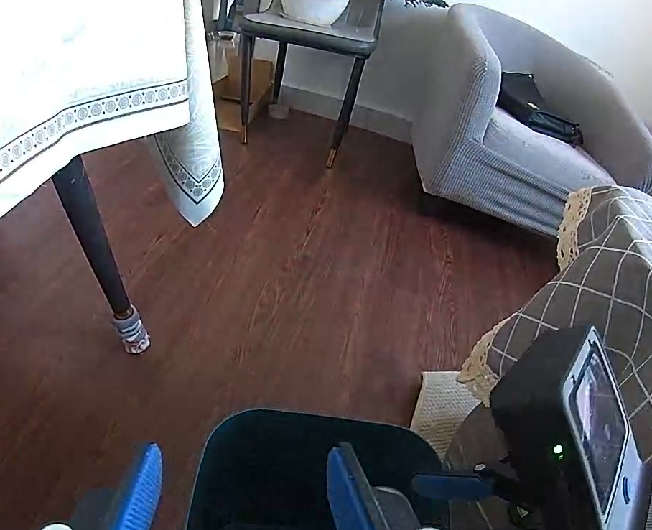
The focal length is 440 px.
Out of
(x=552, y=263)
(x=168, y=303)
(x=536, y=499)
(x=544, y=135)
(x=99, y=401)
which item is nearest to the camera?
(x=536, y=499)

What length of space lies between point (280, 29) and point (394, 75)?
578 millimetres

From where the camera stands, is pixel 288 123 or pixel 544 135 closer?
pixel 544 135

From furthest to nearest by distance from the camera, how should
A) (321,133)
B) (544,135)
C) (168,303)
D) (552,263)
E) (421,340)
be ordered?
(321,133) → (552,263) → (544,135) → (421,340) → (168,303)

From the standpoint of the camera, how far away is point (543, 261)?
1.338m

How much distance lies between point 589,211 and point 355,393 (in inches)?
19.90

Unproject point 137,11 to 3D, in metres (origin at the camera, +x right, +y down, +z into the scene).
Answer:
(-0.150, -0.233, 0.320)

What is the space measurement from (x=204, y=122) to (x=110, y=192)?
2.427 feet

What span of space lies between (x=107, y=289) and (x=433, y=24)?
147.4cm

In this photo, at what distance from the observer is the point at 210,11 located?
267.7 cm

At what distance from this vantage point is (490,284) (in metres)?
1.143

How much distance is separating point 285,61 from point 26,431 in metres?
1.625

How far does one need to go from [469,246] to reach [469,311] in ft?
0.969

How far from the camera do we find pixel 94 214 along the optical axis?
0.517 metres

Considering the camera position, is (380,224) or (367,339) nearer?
(367,339)

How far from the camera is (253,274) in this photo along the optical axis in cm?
94.0

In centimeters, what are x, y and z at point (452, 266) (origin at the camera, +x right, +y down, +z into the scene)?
(33.7, -0.3, 114.8)

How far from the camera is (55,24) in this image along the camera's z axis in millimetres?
252

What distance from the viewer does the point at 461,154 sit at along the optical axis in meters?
1.122

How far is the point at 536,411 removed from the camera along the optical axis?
127 millimetres

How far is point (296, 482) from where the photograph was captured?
461 mm

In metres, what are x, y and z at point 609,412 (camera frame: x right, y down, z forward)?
(0.115, 0.050, 0.142)

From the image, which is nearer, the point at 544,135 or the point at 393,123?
the point at 544,135
